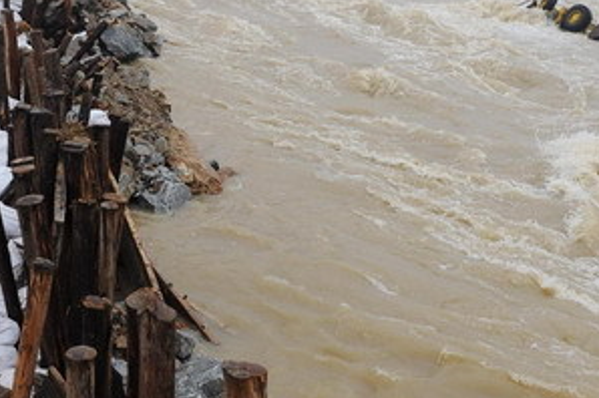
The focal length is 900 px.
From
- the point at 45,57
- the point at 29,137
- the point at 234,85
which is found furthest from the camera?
the point at 234,85

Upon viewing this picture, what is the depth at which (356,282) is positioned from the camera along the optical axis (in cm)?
603

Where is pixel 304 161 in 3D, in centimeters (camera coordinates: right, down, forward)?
(4, -36, 856)

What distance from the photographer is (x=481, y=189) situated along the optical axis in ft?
27.8

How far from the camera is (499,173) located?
913cm

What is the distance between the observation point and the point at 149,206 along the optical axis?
6.55 metres

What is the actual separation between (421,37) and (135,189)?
1161 cm

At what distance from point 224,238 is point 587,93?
31.1 feet

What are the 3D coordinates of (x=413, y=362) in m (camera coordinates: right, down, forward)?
(0.61, 0.89, 5.11)

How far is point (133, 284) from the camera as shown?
4561 mm

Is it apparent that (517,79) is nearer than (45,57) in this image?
No

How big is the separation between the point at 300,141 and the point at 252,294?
150 inches

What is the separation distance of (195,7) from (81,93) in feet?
40.9

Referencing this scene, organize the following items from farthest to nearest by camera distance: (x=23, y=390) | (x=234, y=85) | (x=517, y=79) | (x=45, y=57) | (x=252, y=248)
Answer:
1. (x=517, y=79)
2. (x=234, y=85)
3. (x=252, y=248)
4. (x=45, y=57)
5. (x=23, y=390)

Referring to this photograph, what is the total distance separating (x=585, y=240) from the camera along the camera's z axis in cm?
737

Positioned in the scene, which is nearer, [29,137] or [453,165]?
[29,137]

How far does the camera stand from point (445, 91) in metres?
12.9

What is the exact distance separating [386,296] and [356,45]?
34.0ft

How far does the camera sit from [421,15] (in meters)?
18.6

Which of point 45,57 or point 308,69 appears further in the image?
point 308,69

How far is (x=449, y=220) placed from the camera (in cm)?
749

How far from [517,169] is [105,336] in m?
6.95

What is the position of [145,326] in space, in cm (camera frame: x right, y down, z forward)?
(-46, 38, 270)
